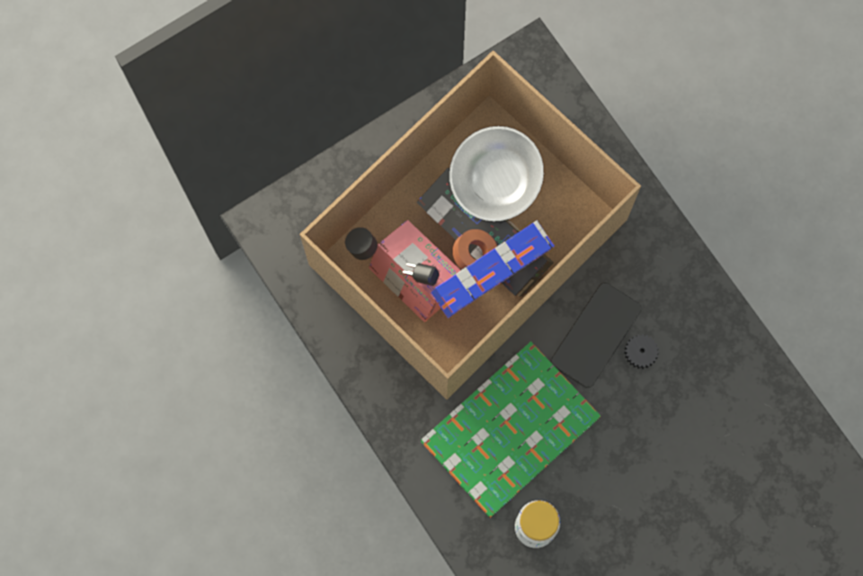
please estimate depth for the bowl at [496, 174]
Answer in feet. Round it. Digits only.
8

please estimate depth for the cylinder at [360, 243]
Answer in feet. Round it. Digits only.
8

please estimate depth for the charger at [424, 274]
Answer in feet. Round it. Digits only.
7

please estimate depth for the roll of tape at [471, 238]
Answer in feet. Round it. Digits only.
8

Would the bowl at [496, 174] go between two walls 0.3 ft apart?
No

